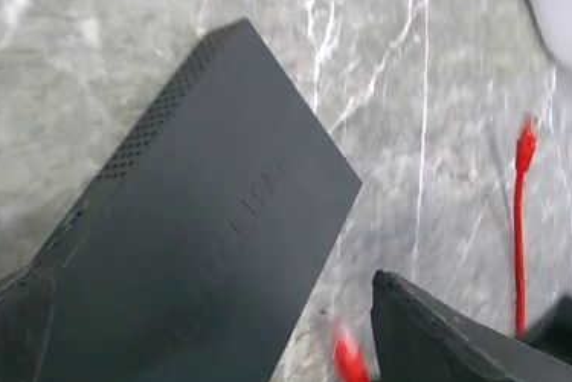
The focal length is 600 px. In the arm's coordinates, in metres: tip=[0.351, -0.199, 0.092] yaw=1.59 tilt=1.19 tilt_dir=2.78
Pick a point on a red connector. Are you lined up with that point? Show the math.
Red connector: at (522, 167)
Where the gripper would land, going straight down: (100, 284)
Gap right in the image: about 0.367 m
Gap up in the image: about 0.101 m
Image right, in the arm's axes = (cos(yaw), sin(yaw)) = (cos(1.59), sin(1.59)) = (-0.019, 1.000)
Image up, in the arm's axes = (-sin(yaw), cos(yaw)) = (-1.000, -0.019)
Move = gap right * image right + gap up * image up = 0.367 * (-0.019, 1.000) + 0.101 * (-1.000, -0.019) = (-0.108, 0.365) m
Target = tip + move = (0.351, -0.199) + (-0.108, 0.365) = (0.243, 0.166) m
Distance to move = sqrt((-0.108)^2 + 0.365^2) = 0.381 m
Lined up (within 0.02 m)? 0.381 >= 0.02, so no
